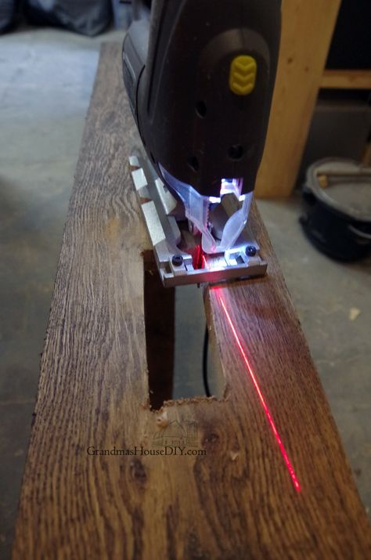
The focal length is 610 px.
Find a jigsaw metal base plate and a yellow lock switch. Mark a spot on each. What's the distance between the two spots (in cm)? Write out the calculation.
Jigsaw metal base plate: pixel (176, 243), depth ≈ 47.1 cm
Yellow lock switch: pixel (243, 74), depth ≈ 36.0 cm
Offset in the image plane ≈ 10.1 cm
Depth offset = 47.1 − 36.0 = 11.1 cm
Distance = √(offset in the image plane² + depth offset²) = √(10.1² + 11.1²) = 15.0 cm
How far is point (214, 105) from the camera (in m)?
0.369
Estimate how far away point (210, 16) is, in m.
0.353
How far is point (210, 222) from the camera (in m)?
0.457
